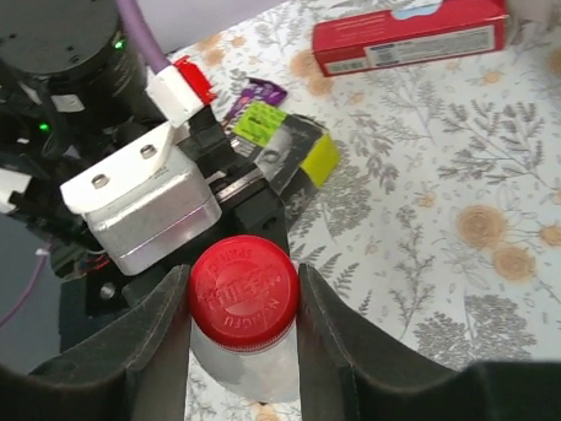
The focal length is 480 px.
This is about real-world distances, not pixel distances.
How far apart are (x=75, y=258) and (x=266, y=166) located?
0.28 meters

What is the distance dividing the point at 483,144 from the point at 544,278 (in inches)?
5.26

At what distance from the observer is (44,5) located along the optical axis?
201 mm

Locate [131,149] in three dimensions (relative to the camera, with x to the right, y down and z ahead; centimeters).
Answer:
(-5.6, -2.3, 17.8)

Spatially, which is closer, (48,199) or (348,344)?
(348,344)

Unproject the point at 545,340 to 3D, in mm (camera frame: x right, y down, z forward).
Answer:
(200, 98, 372)

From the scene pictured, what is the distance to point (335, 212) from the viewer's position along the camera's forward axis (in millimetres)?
481

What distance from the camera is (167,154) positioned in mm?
173

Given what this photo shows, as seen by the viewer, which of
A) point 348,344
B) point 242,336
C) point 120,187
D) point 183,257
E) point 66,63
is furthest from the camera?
point 183,257

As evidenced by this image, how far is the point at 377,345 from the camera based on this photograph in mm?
87

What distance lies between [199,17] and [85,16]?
540 millimetres

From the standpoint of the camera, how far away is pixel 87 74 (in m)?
0.20

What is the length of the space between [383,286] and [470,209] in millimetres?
103

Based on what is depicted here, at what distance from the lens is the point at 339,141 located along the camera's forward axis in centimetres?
51.4

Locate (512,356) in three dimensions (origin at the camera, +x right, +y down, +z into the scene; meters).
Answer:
(0.177, 0.112, 0.375)

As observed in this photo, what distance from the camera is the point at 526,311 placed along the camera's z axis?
38.5 cm

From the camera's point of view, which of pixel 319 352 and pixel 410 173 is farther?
pixel 410 173

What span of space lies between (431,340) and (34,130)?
0.33 meters

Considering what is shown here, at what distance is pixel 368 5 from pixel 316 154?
234 millimetres

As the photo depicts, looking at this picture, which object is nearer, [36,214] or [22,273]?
[36,214]

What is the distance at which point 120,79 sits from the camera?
21.2cm

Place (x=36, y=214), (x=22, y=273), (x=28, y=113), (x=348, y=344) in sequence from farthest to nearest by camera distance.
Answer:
(x=22, y=273)
(x=36, y=214)
(x=28, y=113)
(x=348, y=344)

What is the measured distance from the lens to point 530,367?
1.40 inches
